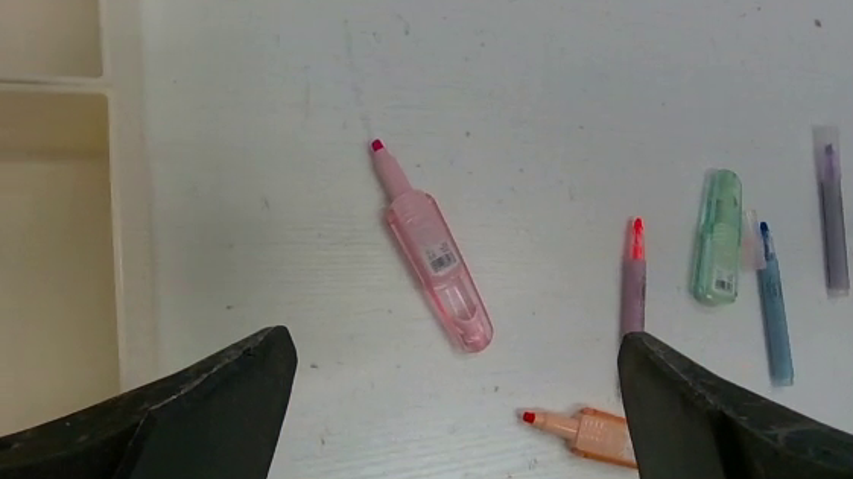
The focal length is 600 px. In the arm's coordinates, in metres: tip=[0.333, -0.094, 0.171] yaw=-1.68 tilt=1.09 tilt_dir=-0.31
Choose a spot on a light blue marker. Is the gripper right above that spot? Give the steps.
Light blue marker: pixel (768, 279)
Where the gripper would land: (349, 358)
Error right in the image: about 0.263 m
Error up in the image: about 0.055 m
Image right, in the arm's axes = (cos(yaw), sin(yaw)) = (cos(-1.68), sin(-1.68)) = (-0.109, -0.994)
Image up, in the arm's axes = (-sin(yaw), cos(yaw)) = (0.994, -0.109)
Move = error right * image right + error up * image up = 0.263 * (-0.109, -0.994) + 0.055 * (0.994, -0.109) = (0.026, -0.267) m
Target = tip + move = (0.333, -0.094) + (0.026, -0.267) = (0.359, -0.361) m
Length of the move = sqrt(0.026^2 + (-0.267)^2) = 0.268 m
Lined up (within 0.02 m)? 0.268 >= 0.02, so no
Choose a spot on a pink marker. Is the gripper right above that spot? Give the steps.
Pink marker: pixel (414, 216)
Where the gripper would land: (349, 358)
Error right in the image: about 0.026 m
Error up in the image: about 0.070 m
Image right, in the arm's axes = (cos(yaw), sin(yaw)) = (cos(-1.68), sin(-1.68)) = (-0.109, -0.994)
Image up, in the arm's axes = (-sin(yaw), cos(yaw)) = (0.994, -0.109)
Move = error right * image right + error up * image up = 0.026 * (-0.109, -0.994) + 0.070 * (0.994, -0.109) = (0.067, -0.033) m
Target = tip + move = (0.333, -0.094) + (0.067, -0.033) = (0.400, -0.127) m
Length of the move = sqrt(0.067^2 + (-0.033)^2) = 0.075 m
Lined up (within 0.02 m)? 0.075 >= 0.02, so no
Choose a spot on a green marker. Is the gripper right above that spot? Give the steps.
Green marker: pixel (718, 241)
Where the gripper would land: (349, 358)
Error right in the image: about 0.217 m
Error up in the image: about 0.075 m
Image right, in the arm's axes = (cos(yaw), sin(yaw)) = (cos(-1.68), sin(-1.68)) = (-0.109, -0.994)
Image up, in the arm's axes = (-sin(yaw), cos(yaw)) = (0.994, -0.109)
Move = error right * image right + error up * image up = 0.217 * (-0.109, -0.994) + 0.075 * (0.994, -0.109) = (0.051, -0.224) m
Target = tip + move = (0.333, -0.094) + (0.051, -0.224) = (0.384, -0.318) m
Length of the move = sqrt(0.051^2 + (-0.224)^2) = 0.230 m
Lined up (within 0.02 m)? 0.230 >= 0.02, so no
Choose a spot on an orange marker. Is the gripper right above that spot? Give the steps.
Orange marker: pixel (596, 434)
Where the gripper would land: (349, 358)
Error right in the image: about 0.131 m
Error up in the image: about -0.038 m
Image right, in the arm's axes = (cos(yaw), sin(yaw)) = (cos(-1.68), sin(-1.68)) = (-0.109, -0.994)
Image up, in the arm's axes = (-sin(yaw), cos(yaw)) = (0.994, -0.109)
Move = error right * image right + error up * image up = 0.131 * (-0.109, -0.994) + (-0.038) * (0.994, -0.109) = (-0.052, -0.126) m
Target = tip + move = (0.333, -0.094) + (-0.052, -0.126) = (0.281, -0.220) m
Length of the move = sqrt((-0.052)^2 + (-0.126)^2) = 0.136 m
Lined up (within 0.02 m)? 0.136 >= 0.02, so no
